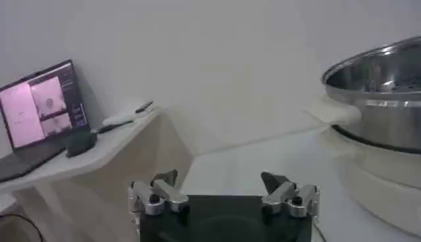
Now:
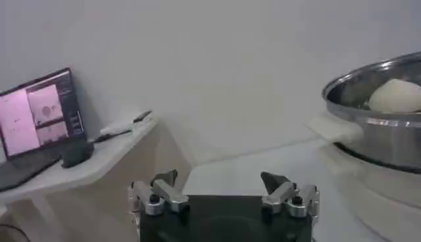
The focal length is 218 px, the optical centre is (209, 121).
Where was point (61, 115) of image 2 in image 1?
[64, 107]
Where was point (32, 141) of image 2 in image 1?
[37, 133]
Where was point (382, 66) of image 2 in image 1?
[382, 51]
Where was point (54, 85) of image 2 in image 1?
[56, 77]
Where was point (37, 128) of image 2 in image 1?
[41, 120]
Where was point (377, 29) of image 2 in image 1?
[380, 13]
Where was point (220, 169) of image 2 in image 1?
[221, 158]
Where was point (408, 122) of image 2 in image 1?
[406, 102]
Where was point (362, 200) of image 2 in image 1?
[361, 183]
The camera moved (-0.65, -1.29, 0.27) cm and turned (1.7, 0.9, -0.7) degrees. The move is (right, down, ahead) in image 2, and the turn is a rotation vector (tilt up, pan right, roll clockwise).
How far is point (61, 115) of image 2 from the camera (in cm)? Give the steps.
Same point in image 1: (64, 107)
Lens distortion: small
With the camera's turn undone = (64, 107) rotated by (-1.7, -0.9, 0.7) degrees = (59, 112)
Disparity in y = 112 - 115 = -3 px, too small to triangulate
Depth: about 72.8 cm
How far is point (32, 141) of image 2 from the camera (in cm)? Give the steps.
Same point in image 1: (37, 133)
Lens distortion: small
With the camera's turn undone = (37, 133) rotated by (-1.7, -0.9, 0.7) degrees = (31, 138)
Disparity in y = 138 - 141 = -3 px, too small to triangulate
Depth: about 75.7 cm
